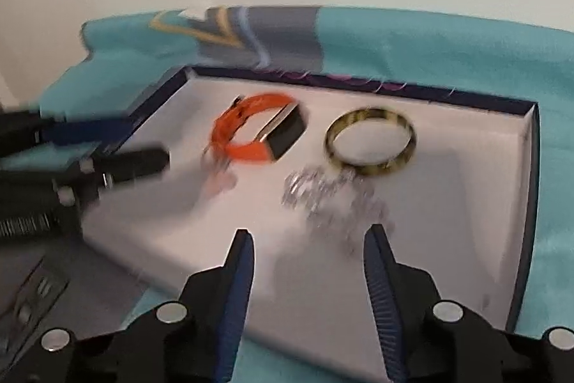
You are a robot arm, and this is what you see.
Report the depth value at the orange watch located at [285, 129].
26.7cm.

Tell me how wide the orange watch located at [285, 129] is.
6.9cm.

